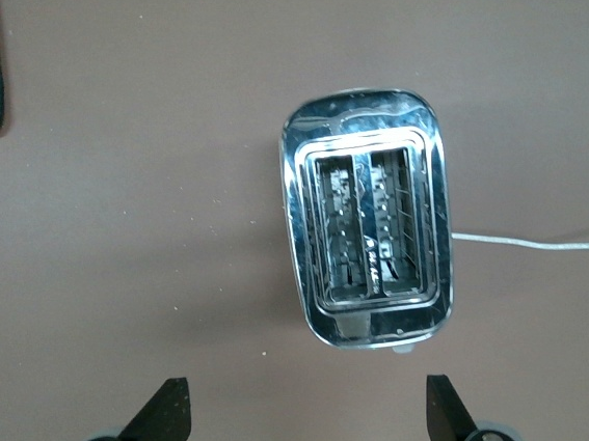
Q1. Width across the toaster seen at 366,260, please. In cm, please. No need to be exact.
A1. 15 cm

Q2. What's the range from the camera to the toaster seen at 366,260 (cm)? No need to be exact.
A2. 39 cm

